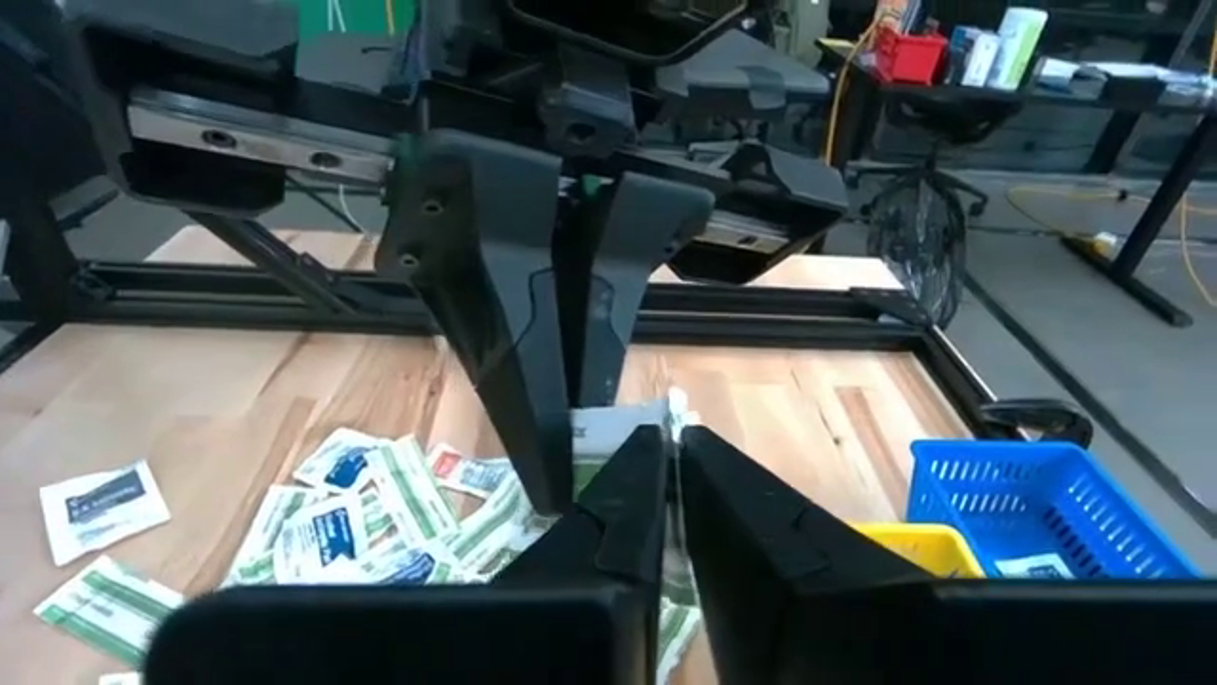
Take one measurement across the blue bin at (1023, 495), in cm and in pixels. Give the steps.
True size ≈ 6.9 cm
Opposite edges: (1053, 554), (1055, 443)
Size in pixels = √((1055 - 1053)² + (554 - 443)²) = 111 px
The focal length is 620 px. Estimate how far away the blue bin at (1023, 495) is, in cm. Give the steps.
Depth = focal length · true size / size in pixels = 620 · 6.9 / 111 = 38.5 cm
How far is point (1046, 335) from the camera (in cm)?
221.3
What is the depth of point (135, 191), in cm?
13.5
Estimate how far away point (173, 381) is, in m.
0.45
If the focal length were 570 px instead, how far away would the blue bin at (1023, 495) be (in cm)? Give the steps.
Depth = focal length · true size / size in pixels = 570 · 6.9 / 111 = 35.4 cm
